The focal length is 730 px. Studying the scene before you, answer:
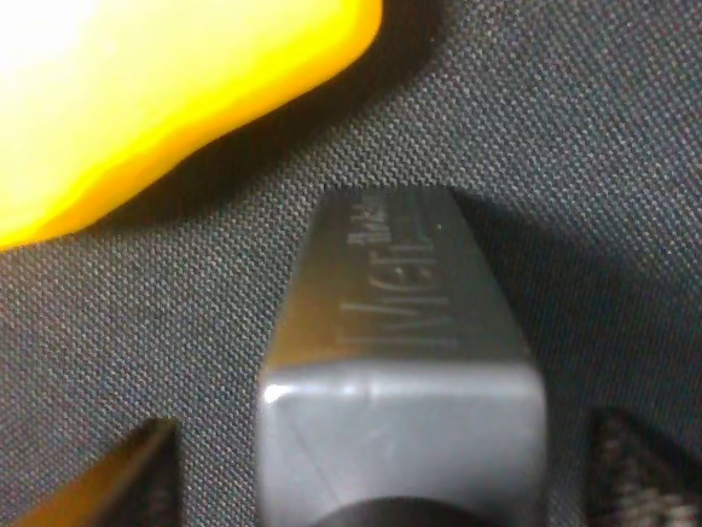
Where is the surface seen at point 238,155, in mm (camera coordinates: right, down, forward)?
(-27, -26, 178)

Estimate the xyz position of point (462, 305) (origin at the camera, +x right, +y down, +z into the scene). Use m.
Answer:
(0.016, 0.006, 0.104)

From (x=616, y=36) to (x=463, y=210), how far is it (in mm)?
52

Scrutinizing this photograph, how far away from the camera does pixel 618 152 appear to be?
177 millimetres

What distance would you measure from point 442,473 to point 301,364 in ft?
0.07

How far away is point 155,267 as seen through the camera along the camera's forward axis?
187mm

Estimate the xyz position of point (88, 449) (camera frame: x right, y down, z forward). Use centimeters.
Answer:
(-7.3, 5.1, 20.3)

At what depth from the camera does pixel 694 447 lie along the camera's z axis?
203 mm

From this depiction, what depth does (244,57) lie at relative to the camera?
126 mm

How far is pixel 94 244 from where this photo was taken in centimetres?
18.5

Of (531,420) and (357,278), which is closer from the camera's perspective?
(531,420)

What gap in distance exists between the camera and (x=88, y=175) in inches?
5.12

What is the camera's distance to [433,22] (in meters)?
0.17

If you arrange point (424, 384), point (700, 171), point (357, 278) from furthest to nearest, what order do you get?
point (700, 171) > point (357, 278) > point (424, 384)

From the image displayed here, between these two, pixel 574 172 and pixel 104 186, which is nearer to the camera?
pixel 104 186

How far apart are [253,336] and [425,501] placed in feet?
0.37

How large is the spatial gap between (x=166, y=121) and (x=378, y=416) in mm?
71

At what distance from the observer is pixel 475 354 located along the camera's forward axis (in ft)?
0.29

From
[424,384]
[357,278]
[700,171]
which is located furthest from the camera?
[700,171]

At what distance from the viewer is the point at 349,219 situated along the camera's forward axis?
15.1cm

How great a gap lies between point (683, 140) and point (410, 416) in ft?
0.41

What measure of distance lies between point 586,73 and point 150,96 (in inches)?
3.98

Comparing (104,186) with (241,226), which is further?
(241,226)
